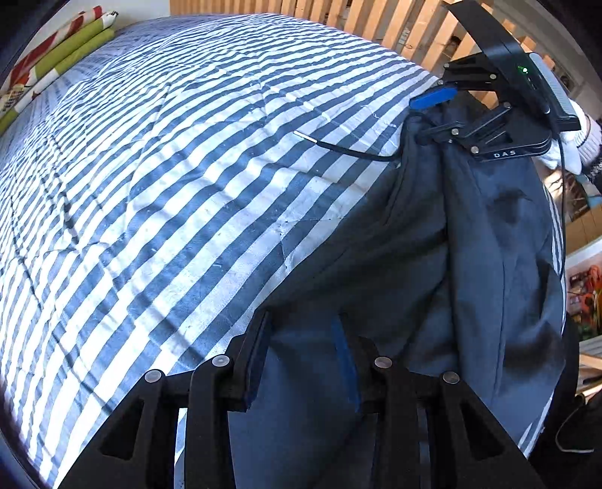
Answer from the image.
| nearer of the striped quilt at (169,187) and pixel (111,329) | pixel (111,329) |
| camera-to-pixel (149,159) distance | 15 cm |
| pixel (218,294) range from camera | 13 cm |
